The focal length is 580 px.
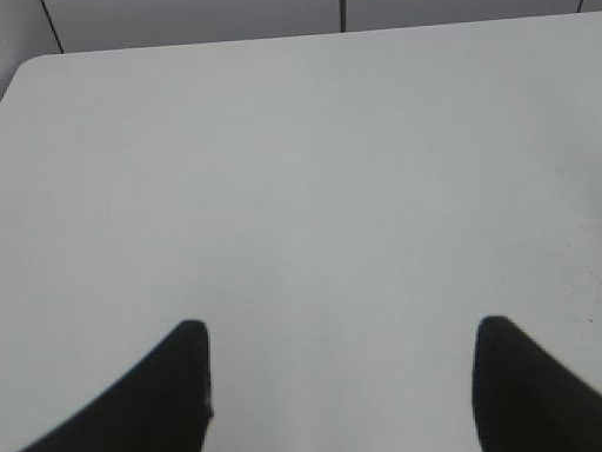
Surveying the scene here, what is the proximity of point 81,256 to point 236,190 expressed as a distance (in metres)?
0.13

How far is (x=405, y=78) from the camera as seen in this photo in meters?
0.60

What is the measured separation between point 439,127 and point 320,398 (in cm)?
29.0

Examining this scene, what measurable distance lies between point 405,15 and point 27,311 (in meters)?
0.56

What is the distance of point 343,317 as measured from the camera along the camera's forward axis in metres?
0.40

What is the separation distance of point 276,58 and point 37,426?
1.418ft

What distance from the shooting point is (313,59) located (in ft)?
2.08

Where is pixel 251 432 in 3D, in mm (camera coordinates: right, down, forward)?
(-29, 120, 350)

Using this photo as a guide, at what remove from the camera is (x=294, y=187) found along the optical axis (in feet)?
1.61

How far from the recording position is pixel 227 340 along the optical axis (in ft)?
1.29

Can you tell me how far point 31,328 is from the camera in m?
0.41

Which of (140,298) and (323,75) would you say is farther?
(323,75)

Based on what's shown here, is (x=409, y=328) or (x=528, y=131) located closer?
(x=409, y=328)

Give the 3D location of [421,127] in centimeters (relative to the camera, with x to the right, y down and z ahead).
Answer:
(11.4, -9.3, 53.9)

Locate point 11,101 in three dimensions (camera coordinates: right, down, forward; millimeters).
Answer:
(-294, -127, 602)

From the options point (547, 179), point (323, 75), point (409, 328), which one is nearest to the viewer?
point (409, 328)

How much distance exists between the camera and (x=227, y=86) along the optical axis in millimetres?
603

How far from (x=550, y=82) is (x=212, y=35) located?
0.42 m

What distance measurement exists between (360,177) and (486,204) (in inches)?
4.21

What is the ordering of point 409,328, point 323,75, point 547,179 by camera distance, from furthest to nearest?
point 323,75, point 547,179, point 409,328

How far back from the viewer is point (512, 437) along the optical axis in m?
0.10

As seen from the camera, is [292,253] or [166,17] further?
[166,17]

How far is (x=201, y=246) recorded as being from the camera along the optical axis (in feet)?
1.48
